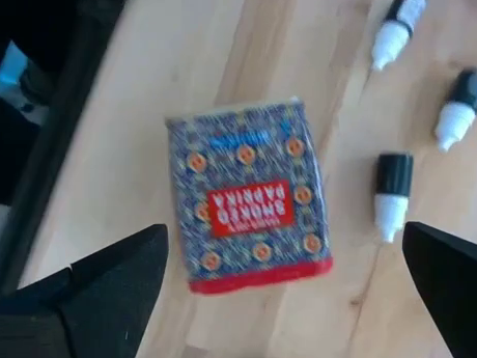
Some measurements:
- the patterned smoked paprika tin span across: 66 millimetres.
